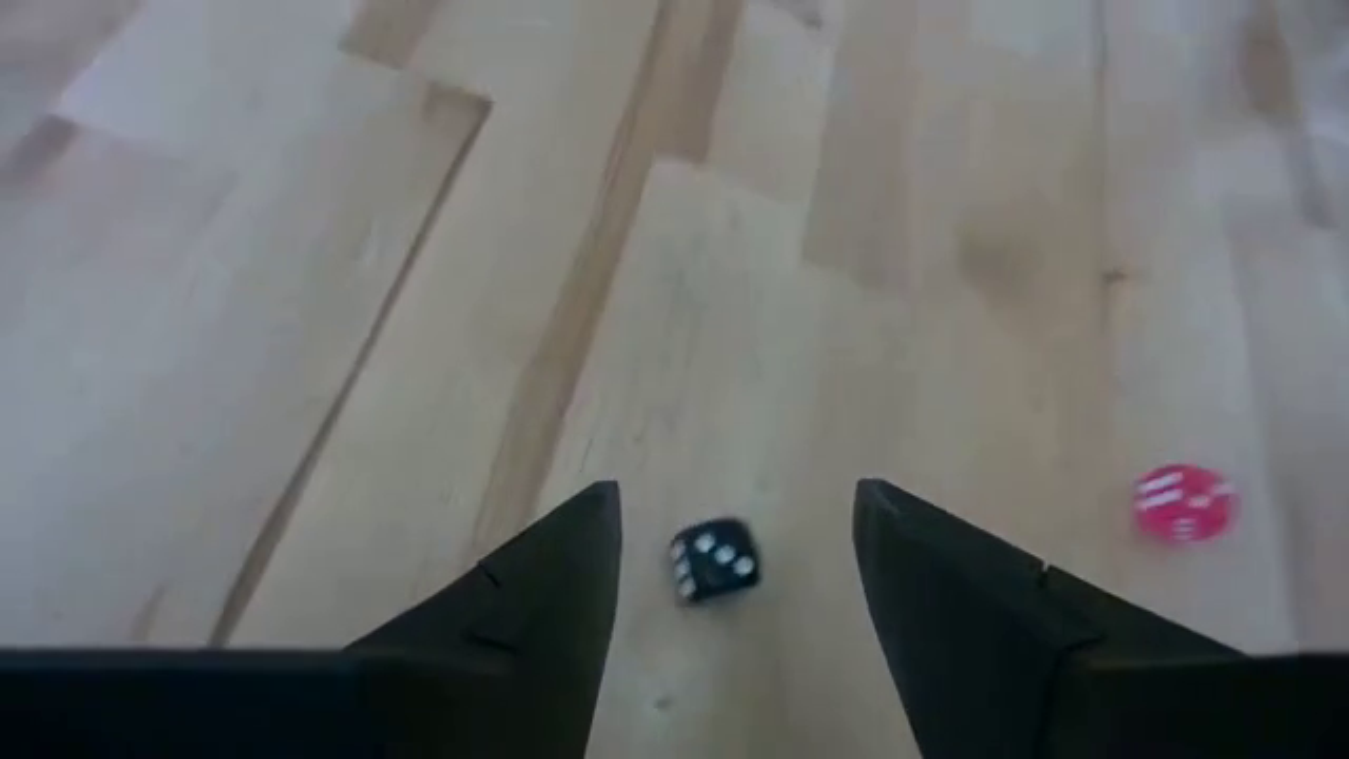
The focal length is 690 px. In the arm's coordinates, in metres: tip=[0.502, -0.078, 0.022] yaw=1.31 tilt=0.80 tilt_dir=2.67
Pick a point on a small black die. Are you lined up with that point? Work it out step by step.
Small black die: at (715, 561)
Where the gripper would land if lowered straight down: (705, 538)
Gap right in the picture: about 0.002 m
Gap up in the picture: about -0.005 m
Picture right, in the arm's axes = (cos(yaw), sin(yaw)) = (cos(1.31), sin(1.31)) = (0.258, 0.966)
Picture up, in the arm's axes = (-sin(yaw), cos(yaw)) = (-0.966, 0.258)
Move = gap right * picture right + gap up * picture up = 0.002 * (0.258, 0.966) + (-0.005) * (-0.966, 0.258) = (0.005, 0.001) m
Target = tip + move = (0.502, -0.078) + (0.005, 0.001) = (0.507, -0.077) m
Distance to move = sqrt(0.005^2 + 0.001^2) = 0.005 m
Lined up (within 0.02 m)? 0.005 < 0.02, so yes
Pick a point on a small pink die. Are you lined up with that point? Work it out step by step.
Small pink die: at (1177, 502)
Where the gripper would land if lowered straight down: (705, 538)
Gap right in the picture: about 0.115 m
Gap up in the picture: about 0.013 m
Picture right, in the arm's axes = (cos(yaw), sin(yaw)) = (cos(1.31), sin(1.31)) = (0.258, 0.966)
Picture up, in the arm's axes = (-sin(yaw), cos(yaw)) = (-0.966, 0.258)
Move = gap right * picture right + gap up * picture up = 0.115 * (0.258, 0.966) + 0.013 * (-0.966, 0.258) = (0.017, 0.114) m
Target = tip + move = (0.502, -0.078) + (0.017, 0.114) = (0.519, 0.036) m
Distance to move = sqrt(0.017^2 + 0.114^2) = 0.115 m
Lined up (within 0.02 m)? 0.115 >= 0.02, so no
